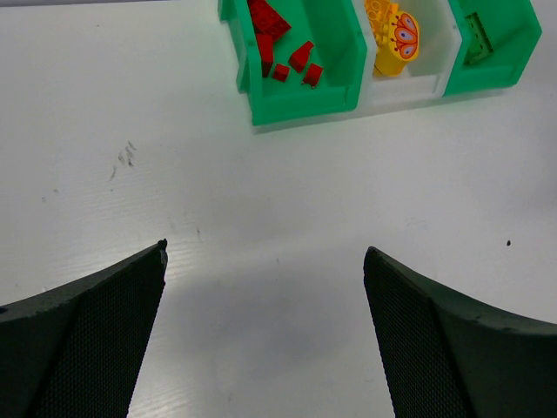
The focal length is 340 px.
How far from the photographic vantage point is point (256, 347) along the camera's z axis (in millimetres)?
333

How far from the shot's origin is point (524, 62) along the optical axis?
0.423 metres

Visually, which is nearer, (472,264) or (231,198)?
(231,198)

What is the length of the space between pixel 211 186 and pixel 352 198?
0.159m

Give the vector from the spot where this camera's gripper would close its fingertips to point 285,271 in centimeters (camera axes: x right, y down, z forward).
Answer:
(1.4, 4.5, 20.5)

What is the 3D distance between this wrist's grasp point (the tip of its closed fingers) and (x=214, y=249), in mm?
201

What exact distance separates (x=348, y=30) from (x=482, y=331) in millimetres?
349

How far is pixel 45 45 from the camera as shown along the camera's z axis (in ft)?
1.115

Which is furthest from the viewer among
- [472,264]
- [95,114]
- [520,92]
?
[520,92]

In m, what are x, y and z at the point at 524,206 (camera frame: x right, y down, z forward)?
(0.326, -0.006, 0.445)

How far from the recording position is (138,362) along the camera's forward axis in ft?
0.399

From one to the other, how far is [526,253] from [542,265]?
26 millimetres

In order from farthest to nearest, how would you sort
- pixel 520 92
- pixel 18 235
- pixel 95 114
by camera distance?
pixel 520 92 → pixel 95 114 → pixel 18 235

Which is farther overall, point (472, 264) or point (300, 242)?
point (472, 264)

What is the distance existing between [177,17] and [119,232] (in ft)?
0.810

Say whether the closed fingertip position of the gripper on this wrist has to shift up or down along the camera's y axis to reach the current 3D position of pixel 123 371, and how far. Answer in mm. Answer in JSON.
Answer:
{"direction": "down", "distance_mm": 34}

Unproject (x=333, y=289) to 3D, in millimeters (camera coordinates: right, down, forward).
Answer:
(60, 83, 363)

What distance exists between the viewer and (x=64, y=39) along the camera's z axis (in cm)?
34.6

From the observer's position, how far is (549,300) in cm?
42.7

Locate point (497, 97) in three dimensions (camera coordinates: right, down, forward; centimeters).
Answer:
(30.8, -15.9, 47.1)

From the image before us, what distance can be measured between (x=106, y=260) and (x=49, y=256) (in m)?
0.049

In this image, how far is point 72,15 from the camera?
0.352m

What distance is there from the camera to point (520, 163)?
45.8 centimetres

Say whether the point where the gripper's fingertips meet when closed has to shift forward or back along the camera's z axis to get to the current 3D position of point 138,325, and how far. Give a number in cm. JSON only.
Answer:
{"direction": "back", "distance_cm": 2.9}

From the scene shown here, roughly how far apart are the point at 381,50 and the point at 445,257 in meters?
0.250

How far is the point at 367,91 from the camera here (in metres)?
0.369

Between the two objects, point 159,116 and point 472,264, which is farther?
point 472,264
